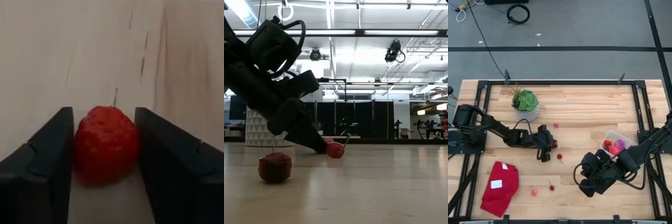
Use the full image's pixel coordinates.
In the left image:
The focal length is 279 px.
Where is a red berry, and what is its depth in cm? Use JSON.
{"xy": [106, 144], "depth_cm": 9.1}
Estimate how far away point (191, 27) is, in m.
0.138
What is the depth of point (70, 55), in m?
0.133
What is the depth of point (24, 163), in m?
0.063
